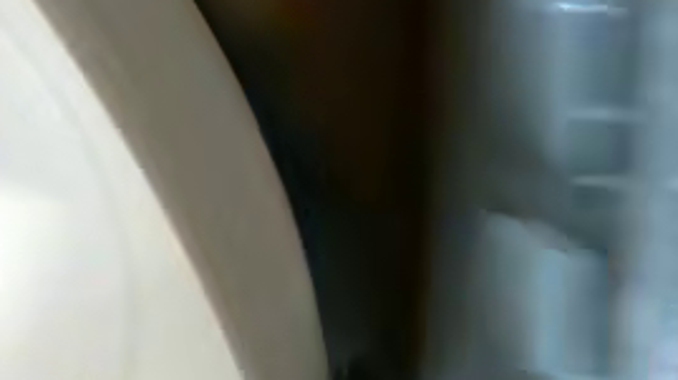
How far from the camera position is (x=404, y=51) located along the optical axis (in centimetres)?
18.7

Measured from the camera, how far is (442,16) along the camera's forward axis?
18.5 centimetres

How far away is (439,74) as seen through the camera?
189 mm

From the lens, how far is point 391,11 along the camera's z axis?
0.605 ft

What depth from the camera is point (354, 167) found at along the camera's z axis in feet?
0.633

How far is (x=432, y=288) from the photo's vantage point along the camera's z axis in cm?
19.5

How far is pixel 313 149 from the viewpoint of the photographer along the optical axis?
0.190 metres

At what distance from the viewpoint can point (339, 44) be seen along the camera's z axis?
0.609 feet
